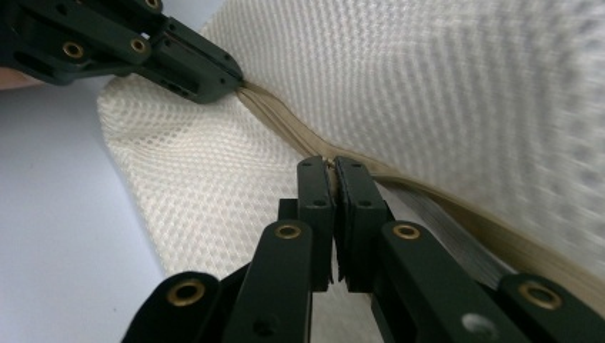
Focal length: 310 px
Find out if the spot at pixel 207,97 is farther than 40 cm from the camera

No.

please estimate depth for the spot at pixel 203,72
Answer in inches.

5.8 in, roughly.

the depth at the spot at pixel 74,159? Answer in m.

Depth: 0.162 m.

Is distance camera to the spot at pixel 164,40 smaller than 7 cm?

No.

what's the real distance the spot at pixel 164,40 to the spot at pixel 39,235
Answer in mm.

approx 112 mm

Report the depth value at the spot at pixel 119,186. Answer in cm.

About 15.6 cm.

